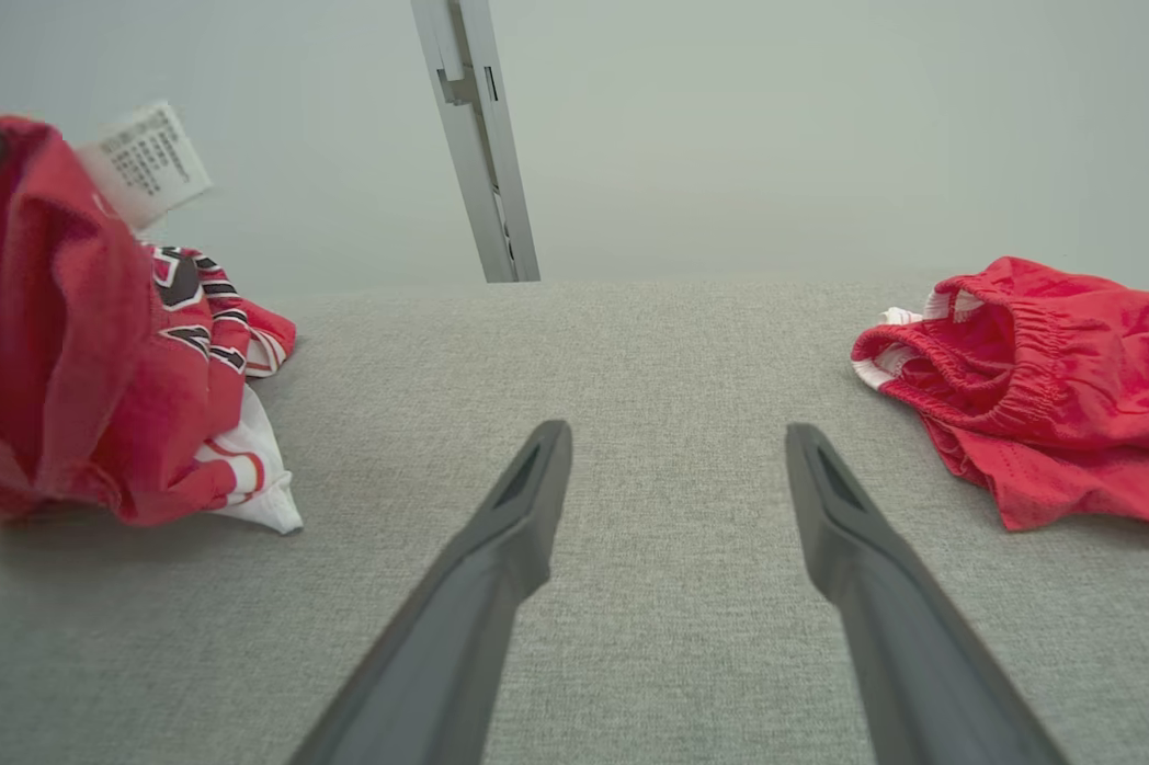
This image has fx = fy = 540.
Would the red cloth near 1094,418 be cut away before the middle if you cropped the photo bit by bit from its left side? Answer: no
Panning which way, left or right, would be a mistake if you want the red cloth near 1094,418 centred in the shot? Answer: left
